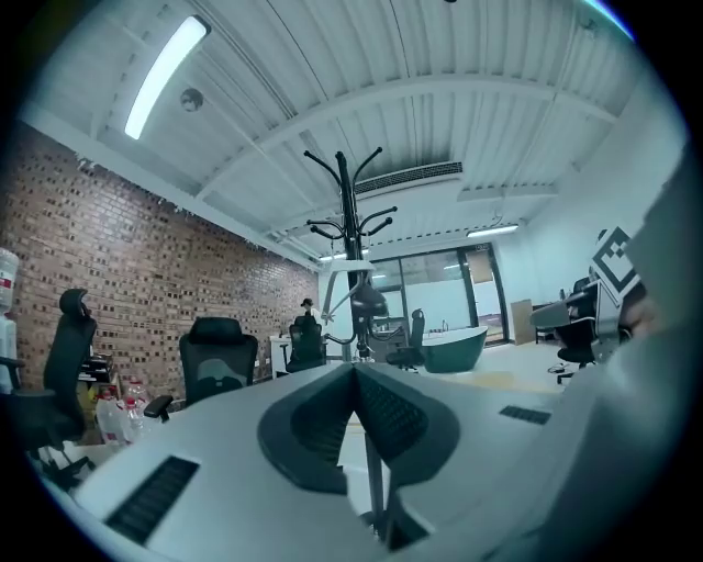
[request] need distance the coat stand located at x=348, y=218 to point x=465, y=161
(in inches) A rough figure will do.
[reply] Best guess: 114 in.
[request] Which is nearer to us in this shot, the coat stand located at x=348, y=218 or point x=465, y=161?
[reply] The coat stand located at x=348, y=218, I think.
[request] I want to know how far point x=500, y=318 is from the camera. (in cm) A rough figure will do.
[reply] Depth: 417 cm.
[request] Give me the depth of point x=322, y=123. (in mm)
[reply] About 1539 mm from the camera.
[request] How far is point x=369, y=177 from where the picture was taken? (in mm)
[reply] It's roughly 2506 mm from the lens.
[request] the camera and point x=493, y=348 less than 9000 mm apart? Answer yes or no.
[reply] yes
